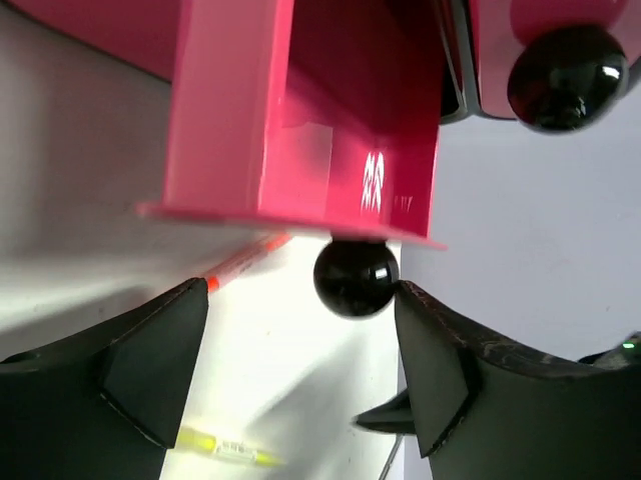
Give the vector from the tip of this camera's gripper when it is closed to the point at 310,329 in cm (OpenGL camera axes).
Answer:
(0.4, -5.4, -17.5)

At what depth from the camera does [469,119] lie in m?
0.608

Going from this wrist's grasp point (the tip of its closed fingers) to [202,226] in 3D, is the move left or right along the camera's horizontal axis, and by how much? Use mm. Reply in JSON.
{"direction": "left", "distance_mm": 51}

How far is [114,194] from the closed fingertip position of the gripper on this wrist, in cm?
8.1

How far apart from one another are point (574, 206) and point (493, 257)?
0.429 ft

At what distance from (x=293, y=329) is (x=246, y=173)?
243 millimetres

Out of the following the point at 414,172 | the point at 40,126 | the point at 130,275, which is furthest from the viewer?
the point at 414,172

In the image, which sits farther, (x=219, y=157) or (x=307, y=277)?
(x=307, y=277)

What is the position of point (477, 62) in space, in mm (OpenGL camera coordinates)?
(58, 64, -137)

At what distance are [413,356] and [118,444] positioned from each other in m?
0.081

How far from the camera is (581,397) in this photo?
46 mm

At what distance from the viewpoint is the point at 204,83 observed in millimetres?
71

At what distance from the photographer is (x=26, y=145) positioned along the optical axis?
123 millimetres

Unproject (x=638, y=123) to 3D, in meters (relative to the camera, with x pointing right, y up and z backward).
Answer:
(0.435, 0.161, -0.520)

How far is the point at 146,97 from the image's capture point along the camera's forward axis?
0.165 m

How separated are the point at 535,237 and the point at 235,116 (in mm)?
619

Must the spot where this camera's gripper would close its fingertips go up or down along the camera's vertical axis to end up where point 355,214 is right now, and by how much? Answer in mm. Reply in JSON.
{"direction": "up", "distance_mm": 31}

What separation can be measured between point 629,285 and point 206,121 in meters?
0.659

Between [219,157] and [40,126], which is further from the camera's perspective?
[40,126]

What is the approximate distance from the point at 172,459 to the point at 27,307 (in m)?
0.106

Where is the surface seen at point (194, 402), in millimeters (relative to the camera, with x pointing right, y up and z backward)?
(-60, -81, -199)

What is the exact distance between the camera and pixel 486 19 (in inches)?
4.36

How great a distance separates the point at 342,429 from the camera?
15.83 inches

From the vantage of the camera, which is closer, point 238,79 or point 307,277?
point 238,79

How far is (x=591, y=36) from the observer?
0.358 feet

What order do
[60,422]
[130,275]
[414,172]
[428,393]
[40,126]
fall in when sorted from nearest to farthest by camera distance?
[60,422]
[428,393]
[40,126]
[130,275]
[414,172]

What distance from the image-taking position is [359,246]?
0.141 meters
